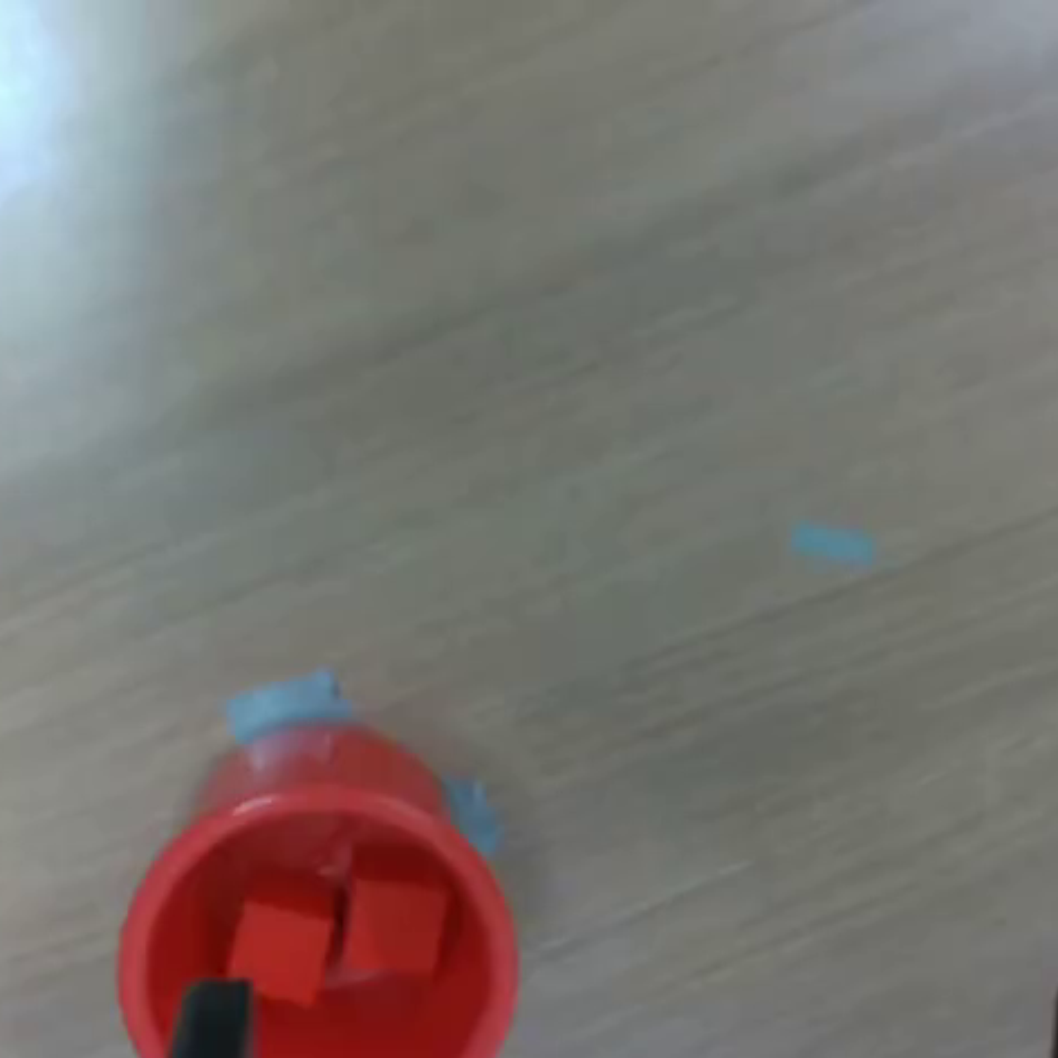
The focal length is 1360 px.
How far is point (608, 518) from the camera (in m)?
0.382
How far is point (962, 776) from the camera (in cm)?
40.1
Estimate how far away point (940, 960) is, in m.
0.413
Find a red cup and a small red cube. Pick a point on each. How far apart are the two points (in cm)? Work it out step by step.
Red cup: at (294, 796), depth ~ 32.1 cm
Small red cube: at (288, 908), depth ~ 37.7 cm
Offset in the image plane ~ 4.1 cm
Depth offset = 37.7 - 32.1 = 5.6 cm
Total distance = sqrt(offset in the image plane**2 + depth offset**2) = sqrt(4.1**2 + 5.6**2) = 6.9 cm
